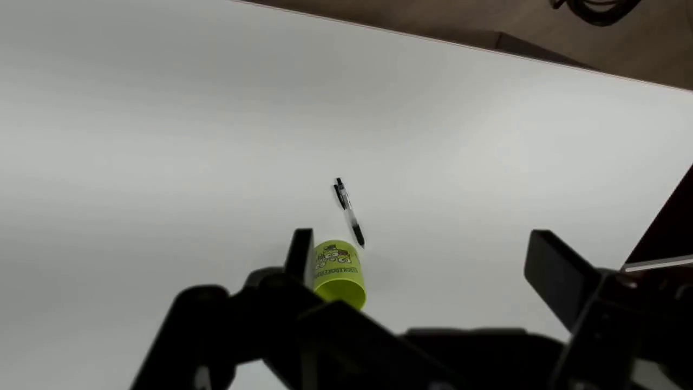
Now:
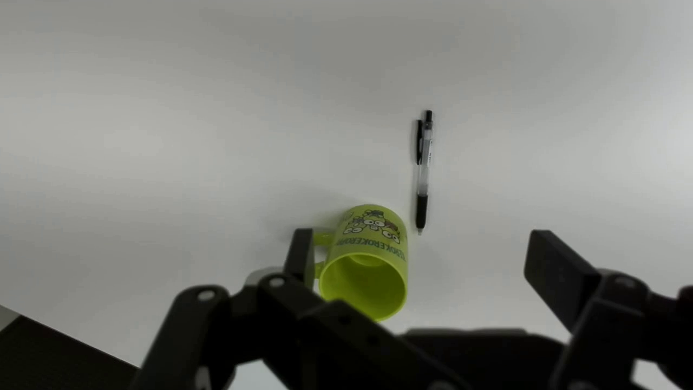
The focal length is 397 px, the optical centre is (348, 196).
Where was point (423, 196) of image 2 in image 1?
[356, 226]
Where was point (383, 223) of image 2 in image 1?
[337, 253]
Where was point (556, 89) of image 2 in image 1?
[406, 141]
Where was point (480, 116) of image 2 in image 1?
[370, 170]
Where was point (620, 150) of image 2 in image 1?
[458, 160]
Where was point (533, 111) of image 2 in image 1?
[399, 157]
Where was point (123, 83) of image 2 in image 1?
[136, 228]
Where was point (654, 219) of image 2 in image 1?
[496, 189]
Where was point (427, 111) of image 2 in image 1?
[337, 178]
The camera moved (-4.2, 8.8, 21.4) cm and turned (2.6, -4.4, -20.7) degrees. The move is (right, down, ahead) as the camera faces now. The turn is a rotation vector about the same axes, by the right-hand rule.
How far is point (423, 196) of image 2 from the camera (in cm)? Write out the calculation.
In image 1: (356, 226)
Lens distortion: small
Without the rotation = (356, 226) rotated by (-2.6, 4.4, 20.7) degrees = (372, 250)
Disparity in y = 250 - 196 = 54 px
Pixels from centre = 250 - 196 = 54 px
Depth = (focal length * move down - pixels from centre * move ahead) / disparity = (397 * 8.8 - 54 * 21.4) / 54 = (3493.6 - 1155.6) / 54 = 2338 / 54 = 43.3 cm
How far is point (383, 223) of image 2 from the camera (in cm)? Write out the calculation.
In image 1: (337, 253)
Lens distortion: small
Without the rotation = (337, 253) rotated by (-2.6, 4.4, 20.7) degrees = (344, 269)
Disparity in y = 269 - 223 = 46 px
Pixels from centre = 269 - 196 = 73 px
Depth = (focal length * move down - pixels from centre * move ahead) / disparity = (397 * 8.8 - 73 * 21.4) / 46 = (3493.6 - 1562.2) / 46 = 1931.4 / 46 = 42.0 cm
